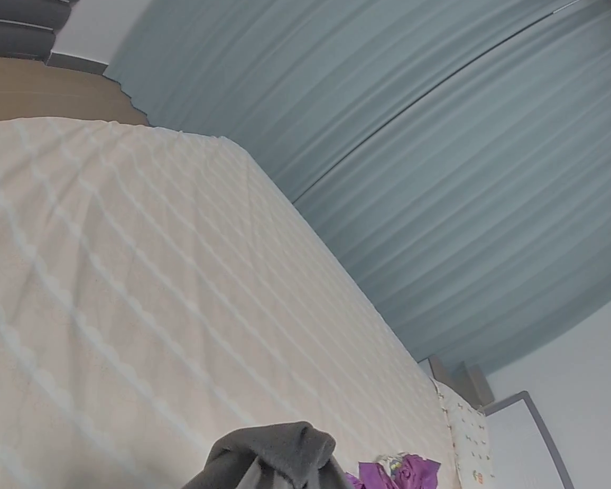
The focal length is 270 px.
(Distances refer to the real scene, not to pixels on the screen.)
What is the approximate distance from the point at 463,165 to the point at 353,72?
2.379 feet

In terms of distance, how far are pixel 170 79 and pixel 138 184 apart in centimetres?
146.7

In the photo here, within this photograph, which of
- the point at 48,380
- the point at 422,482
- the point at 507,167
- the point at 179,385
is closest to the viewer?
the point at 48,380

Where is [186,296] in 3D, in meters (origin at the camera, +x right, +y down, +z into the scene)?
(-0.187, 0.077, 0.404)

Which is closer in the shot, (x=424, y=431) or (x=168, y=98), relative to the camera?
(x=424, y=431)

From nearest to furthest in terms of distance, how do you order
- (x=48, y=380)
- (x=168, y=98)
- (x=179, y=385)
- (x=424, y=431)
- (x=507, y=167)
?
1. (x=48, y=380)
2. (x=179, y=385)
3. (x=424, y=431)
4. (x=507, y=167)
5. (x=168, y=98)

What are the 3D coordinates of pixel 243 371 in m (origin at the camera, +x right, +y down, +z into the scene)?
(-0.098, 0.196, 0.392)

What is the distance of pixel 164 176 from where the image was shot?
0.577m

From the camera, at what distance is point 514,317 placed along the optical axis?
4.762 ft

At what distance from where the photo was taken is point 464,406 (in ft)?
3.828

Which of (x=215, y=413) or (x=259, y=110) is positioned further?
(x=259, y=110)

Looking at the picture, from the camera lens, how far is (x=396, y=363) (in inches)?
40.05

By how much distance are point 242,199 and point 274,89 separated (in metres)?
0.918

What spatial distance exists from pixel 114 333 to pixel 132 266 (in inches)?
4.52

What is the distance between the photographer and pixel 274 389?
0.416m

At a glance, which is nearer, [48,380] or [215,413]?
[48,380]

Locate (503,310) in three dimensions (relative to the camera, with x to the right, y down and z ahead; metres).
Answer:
(1.234, 0.350, 1.456)

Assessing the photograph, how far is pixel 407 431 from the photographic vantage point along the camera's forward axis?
70.5cm

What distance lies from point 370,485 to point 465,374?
5.155 ft

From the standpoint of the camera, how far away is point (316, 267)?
3.126ft

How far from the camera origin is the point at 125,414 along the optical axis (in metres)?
0.215

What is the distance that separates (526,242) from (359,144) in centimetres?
107.4

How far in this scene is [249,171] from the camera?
1049 millimetres
